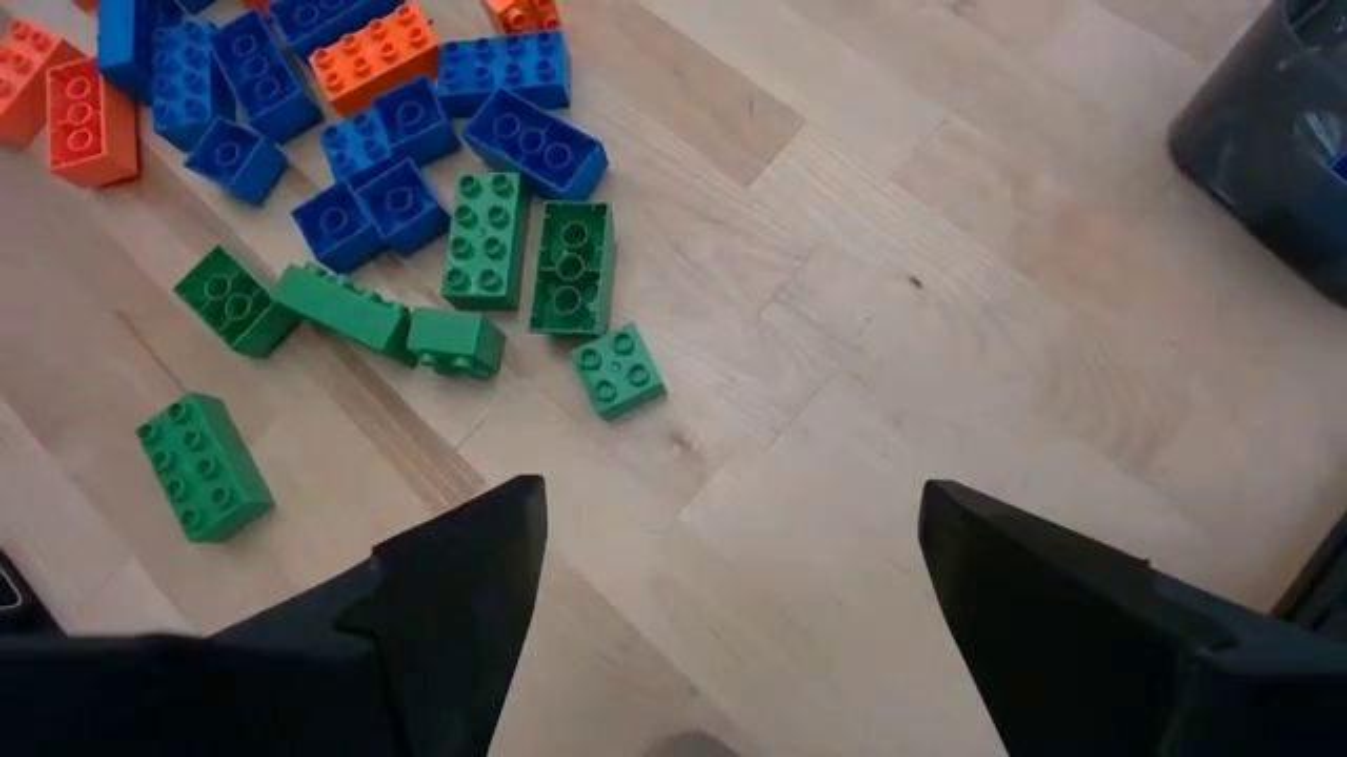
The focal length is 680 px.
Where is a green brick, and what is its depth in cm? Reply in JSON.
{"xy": [485, 266], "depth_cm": 31.7}
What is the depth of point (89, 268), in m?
0.359
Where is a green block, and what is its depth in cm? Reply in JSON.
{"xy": [207, 474], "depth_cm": 30.1}
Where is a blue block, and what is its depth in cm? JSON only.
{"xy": [278, 106], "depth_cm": 34.3}
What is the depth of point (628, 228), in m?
0.335
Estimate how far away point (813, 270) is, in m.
0.321
